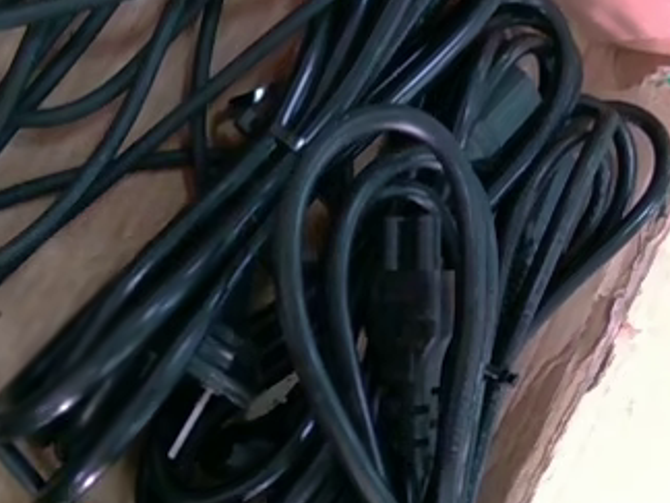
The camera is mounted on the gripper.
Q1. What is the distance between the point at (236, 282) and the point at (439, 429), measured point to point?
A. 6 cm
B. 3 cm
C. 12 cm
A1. A.

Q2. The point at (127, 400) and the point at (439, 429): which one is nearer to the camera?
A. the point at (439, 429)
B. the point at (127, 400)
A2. B.

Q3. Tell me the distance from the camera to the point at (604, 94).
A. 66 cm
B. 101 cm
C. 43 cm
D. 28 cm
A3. D.

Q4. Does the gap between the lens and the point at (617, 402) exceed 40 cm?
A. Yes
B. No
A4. B.

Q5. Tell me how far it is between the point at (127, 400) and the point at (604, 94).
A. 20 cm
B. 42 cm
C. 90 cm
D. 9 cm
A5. A.

